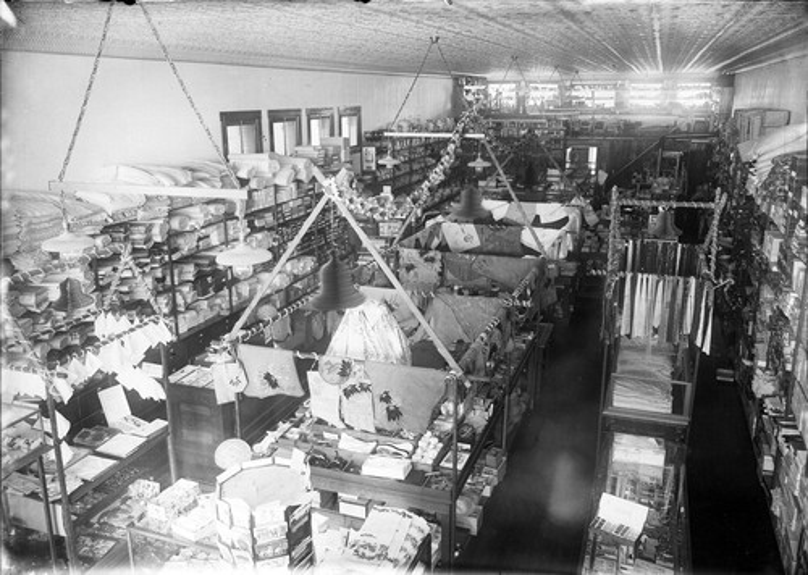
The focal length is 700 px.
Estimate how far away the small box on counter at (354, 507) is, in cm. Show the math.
Opposite edges: (338, 499), (370, 506)
Actual size ~ 23.9 cm
Size in pixels = sqrt((370 - 338)**2 + (506 - 499)**2) = 33 px
Distance = focal length * actual size / size in pixels = 700 * 23.9 / 33 = 507.0 cm
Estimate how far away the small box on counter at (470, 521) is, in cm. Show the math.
Opposite edges: (474, 507), (474, 536)
Actual size ~ 22.8 cm
Size in pixels = 536 - 507 = 29 px
Distance = focal length * actual size / size in pixels = 700 * 22.8 / 29 = 550.3 cm
